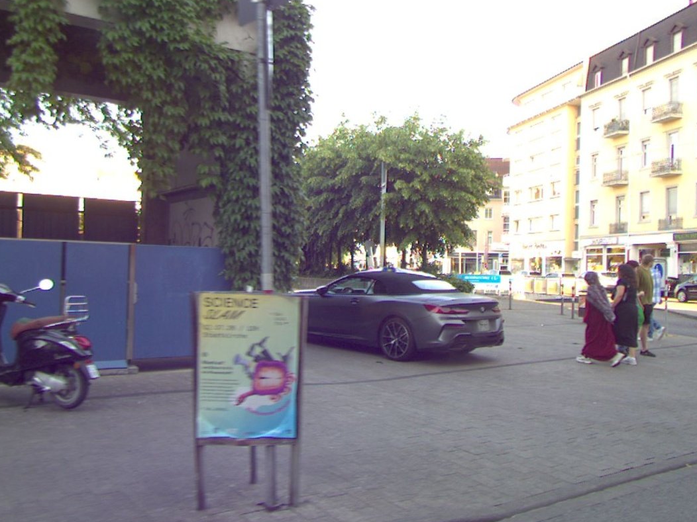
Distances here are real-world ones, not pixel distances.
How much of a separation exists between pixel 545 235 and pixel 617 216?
400 inches

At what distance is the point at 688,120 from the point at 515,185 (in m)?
25.2

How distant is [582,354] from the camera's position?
11.1 meters

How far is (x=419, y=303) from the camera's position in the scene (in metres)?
10.2

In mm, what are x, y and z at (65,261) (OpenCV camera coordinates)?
(-3359, 7, 7498)

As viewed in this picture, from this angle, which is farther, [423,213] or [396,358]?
[423,213]

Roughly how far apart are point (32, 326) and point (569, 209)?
6301 centimetres

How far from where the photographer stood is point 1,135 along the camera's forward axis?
71.5 ft

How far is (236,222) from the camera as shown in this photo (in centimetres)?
866

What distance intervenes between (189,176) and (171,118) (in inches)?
89.4

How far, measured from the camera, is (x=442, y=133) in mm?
25999

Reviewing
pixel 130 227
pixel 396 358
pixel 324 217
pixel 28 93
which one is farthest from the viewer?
pixel 324 217

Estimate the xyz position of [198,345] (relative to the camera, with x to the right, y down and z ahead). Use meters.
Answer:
(-0.90, 0.48, 3.84)

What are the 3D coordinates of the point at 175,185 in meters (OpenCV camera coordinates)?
(-2.93, -1.22, 10.81)

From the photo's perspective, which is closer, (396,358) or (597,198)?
(396,358)

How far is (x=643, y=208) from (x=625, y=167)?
3884 mm

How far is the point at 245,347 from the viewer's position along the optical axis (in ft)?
12.8

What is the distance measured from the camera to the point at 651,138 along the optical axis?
52.1m

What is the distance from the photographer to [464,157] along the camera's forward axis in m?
24.0

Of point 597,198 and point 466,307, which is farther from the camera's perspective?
point 597,198

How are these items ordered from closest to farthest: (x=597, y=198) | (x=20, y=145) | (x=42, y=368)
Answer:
(x=42, y=368)
(x=20, y=145)
(x=597, y=198)

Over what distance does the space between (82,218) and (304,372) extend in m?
5.32

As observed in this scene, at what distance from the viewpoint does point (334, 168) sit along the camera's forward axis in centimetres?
2722
